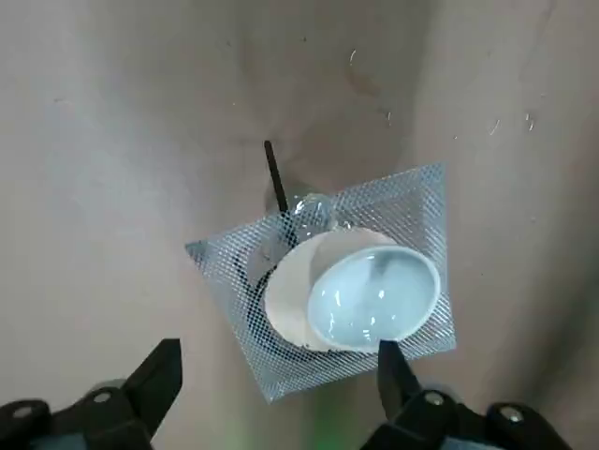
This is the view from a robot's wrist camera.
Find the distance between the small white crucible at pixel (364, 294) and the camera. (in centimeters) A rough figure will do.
about 18 centimeters
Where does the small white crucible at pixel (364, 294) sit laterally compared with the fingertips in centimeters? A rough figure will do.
right 4 centimeters
